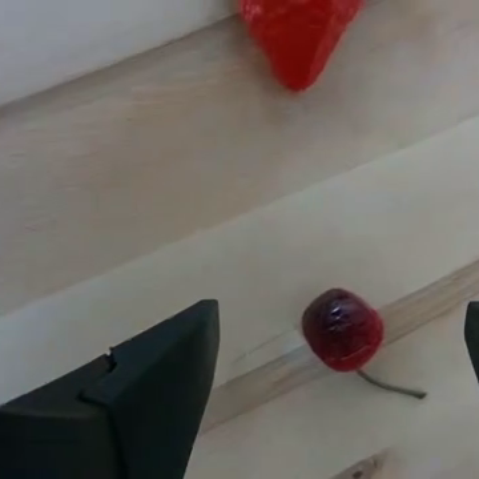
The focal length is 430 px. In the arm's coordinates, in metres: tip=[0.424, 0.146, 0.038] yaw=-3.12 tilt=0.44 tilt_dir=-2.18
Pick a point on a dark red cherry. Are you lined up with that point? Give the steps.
Dark red cherry: at (341, 330)
Where the gripper would land: (334, 314)
Error right in the image ~ 0.001 m
Error up in the image ~ -0.005 m
Image right, in the arm's axes = (cos(yaw), sin(yaw)) = (cos(-3.12), sin(-3.12)) = (-1.000, -0.022)
Image up, in the arm's axes = (-sin(yaw), cos(yaw)) = (0.022, -1.000)
Move = error right * image right + error up * image up = 0.001 * (-1.000, -0.022) + (-0.005) * (0.022, -1.000) = (-0.001, 0.005) m
Goal = tip + move = (0.424, 0.146) + (-0.001, 0.005) = (0.423, 0.151) m
Distance to move = sqrt((-0.001)**2 + 0.005**2) = 0.005 m
Lined up (within 0.02 m)? 0.005 < 0.02, so yes
